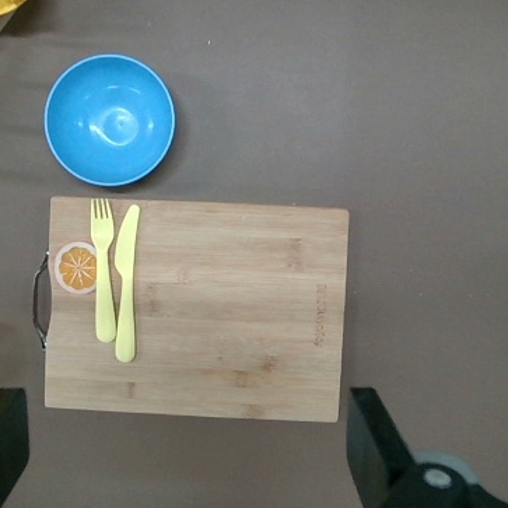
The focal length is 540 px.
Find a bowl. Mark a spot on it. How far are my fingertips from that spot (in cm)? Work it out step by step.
Where the fingertips would meet: at (188, 400), depth ~ 16.4 cm
Bowl: at (108, 111), depth ~ 58.7 cm
Ahead = object depth - fingertip depth = 58.7 - 16.4 = 42.3 cm
Right of the fingertips ~ -11.3 cm
Down from the fingertips ~ -15.3 cm
Straight-line distance = sqrt(ahead**2 + right**2 + down**2) = sqrt(42.3**2 + (-11.3)**2 + (-15.3)**2) = 46.4 cm
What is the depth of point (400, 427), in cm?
60.5
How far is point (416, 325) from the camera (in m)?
0.602
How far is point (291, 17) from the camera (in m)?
0.597
